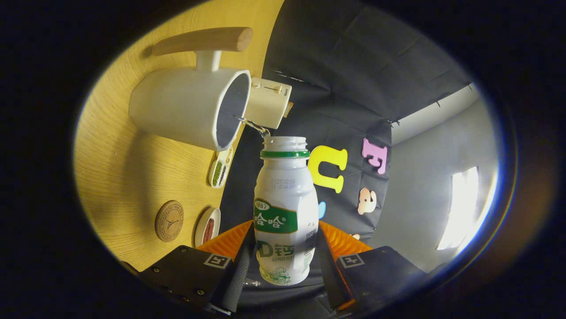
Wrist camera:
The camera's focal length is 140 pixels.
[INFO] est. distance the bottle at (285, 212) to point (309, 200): 0.9 inches
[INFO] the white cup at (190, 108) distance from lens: 3.3 inches
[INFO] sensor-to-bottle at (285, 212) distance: 4.0 inches
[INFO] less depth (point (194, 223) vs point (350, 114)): point (194, 223)
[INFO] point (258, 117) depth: 22.9 inches
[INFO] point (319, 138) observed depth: 38.4 inches
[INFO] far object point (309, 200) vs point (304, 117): point (304, 117)
